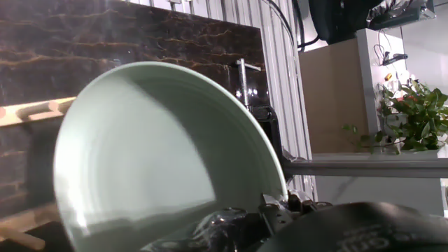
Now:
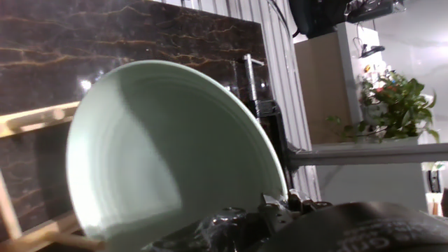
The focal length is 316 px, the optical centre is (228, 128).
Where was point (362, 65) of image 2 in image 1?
[384, 73]
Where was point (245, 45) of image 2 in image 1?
[240, 50]
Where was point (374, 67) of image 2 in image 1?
[397, 76]
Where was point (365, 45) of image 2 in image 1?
[388, 52]
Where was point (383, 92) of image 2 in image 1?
[403, 101]
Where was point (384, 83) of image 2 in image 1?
[405, 93]
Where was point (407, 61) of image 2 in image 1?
[436, 71]
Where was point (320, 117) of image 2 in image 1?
[336, 125]
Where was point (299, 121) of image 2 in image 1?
[299, 129]
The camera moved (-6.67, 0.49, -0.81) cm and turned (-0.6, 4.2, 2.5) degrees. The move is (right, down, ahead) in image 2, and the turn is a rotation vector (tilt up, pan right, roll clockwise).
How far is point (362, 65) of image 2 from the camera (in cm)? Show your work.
In image 1: (384, 73)
Lens distortion: small
Without the rotation = (384, 73) rotated by (0.6, -4.2, -2.5) degrees = (354, 65)
Disparity in x = 354 − 362 = -8 px, too small to triangulate
Estimated depth ≈ 206.4 cm
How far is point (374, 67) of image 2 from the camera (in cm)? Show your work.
In image 1: (397, 76)
Lens distortion: small
Without the rotation = (397, 76) rotated by (0.6, -4.2, -2.5) degrees = (366, 68)
Disparity in x = 366 − 374 = -8 px, too small to triangulate
Estimated depth ≈ 221.3 cm
